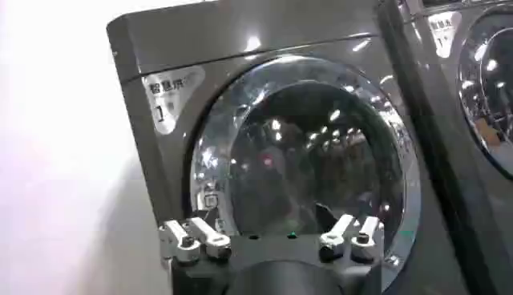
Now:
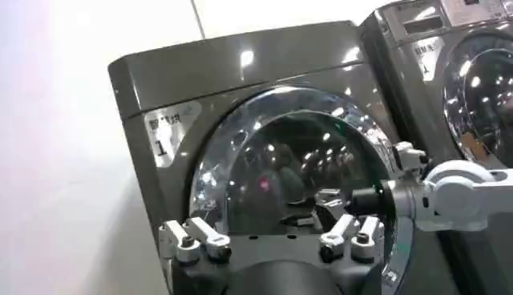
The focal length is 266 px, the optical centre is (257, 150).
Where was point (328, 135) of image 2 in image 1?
[336, 111]
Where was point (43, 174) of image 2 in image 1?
[41, 147]
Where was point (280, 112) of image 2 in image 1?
[287, 82]
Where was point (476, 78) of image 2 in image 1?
[492, 62]
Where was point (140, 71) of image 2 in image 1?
[140, 32]
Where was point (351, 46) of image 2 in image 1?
[363, 18]
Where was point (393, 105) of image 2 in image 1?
[404, 83]
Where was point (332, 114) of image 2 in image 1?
[340, 86]
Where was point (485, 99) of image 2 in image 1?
[500, 85]
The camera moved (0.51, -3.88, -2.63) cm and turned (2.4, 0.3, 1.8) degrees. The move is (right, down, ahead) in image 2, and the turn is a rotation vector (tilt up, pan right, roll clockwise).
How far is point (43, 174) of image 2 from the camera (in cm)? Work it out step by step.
Match in image 1: (41, 147)
Lens distortion: small
Corrected for the turn = (41, 147) rotated by (-2.4, -0.3, -1.8) degrees = (39, 165)
Parallax in y = 165 - 174 = -9 px, too small to triangulate
Depth by eye ≈ 109.2 cm
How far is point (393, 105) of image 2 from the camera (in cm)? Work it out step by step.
Match in image 1: (404, 83)
Lens distortion: small
Corrected for the turn = (404, 83) rotated by (-2.4, -0.3, -1.8) degrees = (399, 90)
Parallax in y = 90 - 105 = -15 px
Pixels from centre = 90 - 150 = -60 px
Depth = (focal length * move down - pixels from centre * move ahead) / parallax = (266 * (-3.88) - (-60) * (-2.63)) / (-15) = (-1032.08 - 157.8) / (-15) = -1189.88 / (-15) = 79.3 cm
